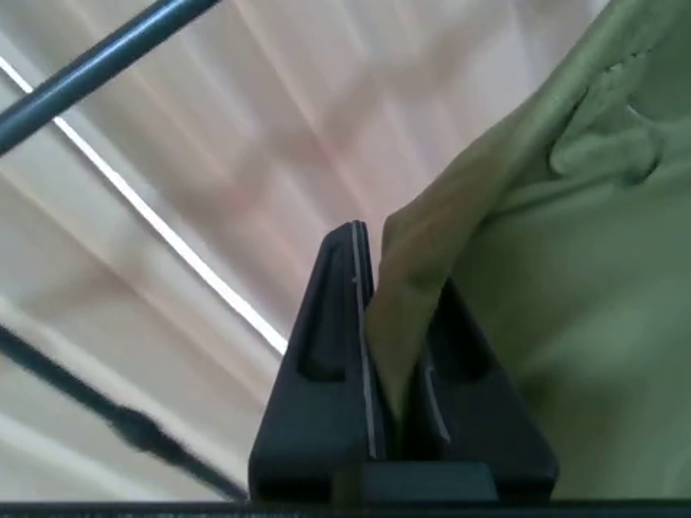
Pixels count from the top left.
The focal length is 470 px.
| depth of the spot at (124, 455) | 863 millimetres. |
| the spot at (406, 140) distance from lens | 751 millimetres. |
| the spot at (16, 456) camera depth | 791 millimetres. |
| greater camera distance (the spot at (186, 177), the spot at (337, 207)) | The spot at (337, 207). |
